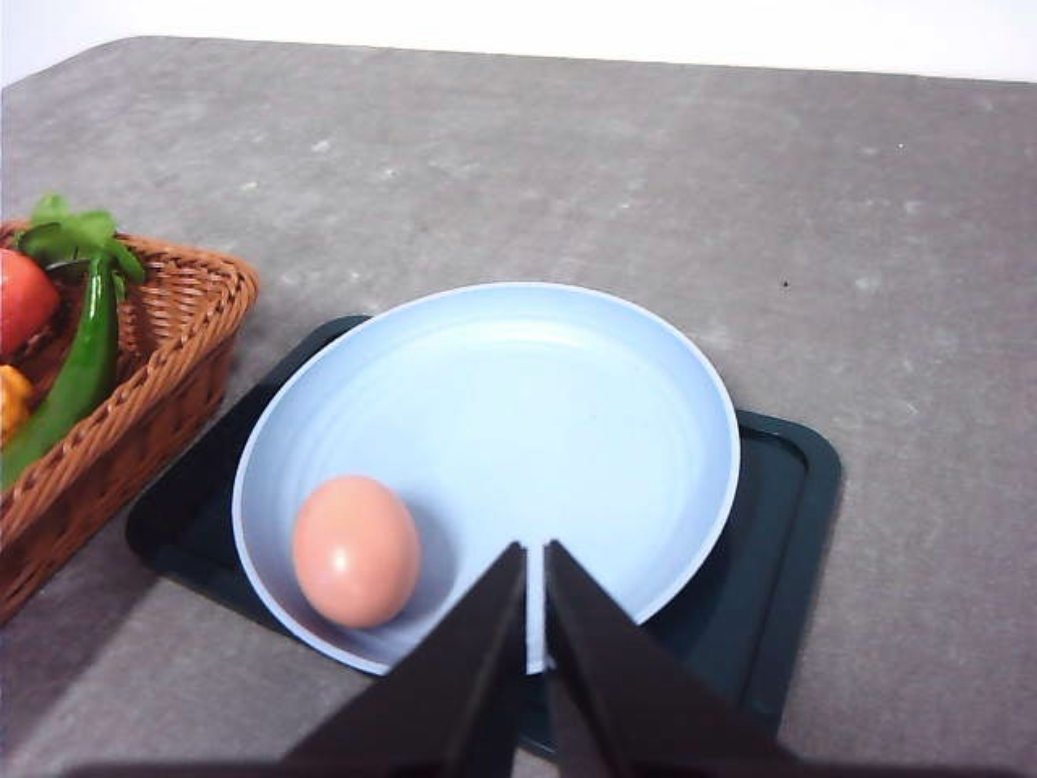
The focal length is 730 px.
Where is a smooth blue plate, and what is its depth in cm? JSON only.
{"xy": [530, 414], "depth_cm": 32.8}
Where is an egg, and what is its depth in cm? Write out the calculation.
Location: (354, 535)
Edge pixels: (356, 475), (356, 628)
Apparent span = 628 - 475 = 153 px
Actual span ≈ 5.2 cm
Depth = focal length × actual span / apparent span = 730 × 5.2 / 153 = 24.8 cm
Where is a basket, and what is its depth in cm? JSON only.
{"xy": [102, 477], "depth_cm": 29.8}
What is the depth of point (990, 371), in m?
0.329
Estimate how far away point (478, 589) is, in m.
0.103
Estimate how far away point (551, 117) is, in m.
0.565
